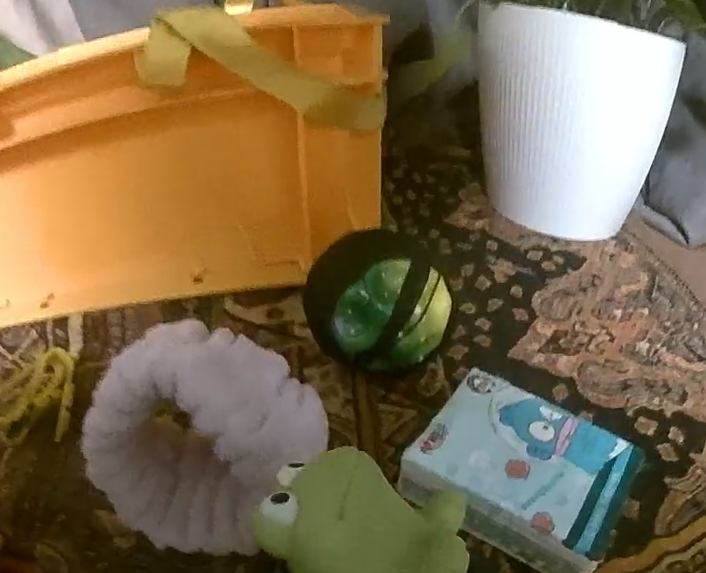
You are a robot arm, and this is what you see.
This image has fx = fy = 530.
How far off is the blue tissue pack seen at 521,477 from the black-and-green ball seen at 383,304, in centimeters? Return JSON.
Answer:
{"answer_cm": 8.2}
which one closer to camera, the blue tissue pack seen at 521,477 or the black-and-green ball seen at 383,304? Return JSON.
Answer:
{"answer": "blue tissue pack"}
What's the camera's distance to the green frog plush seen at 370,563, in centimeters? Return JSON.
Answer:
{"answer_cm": 9.0}
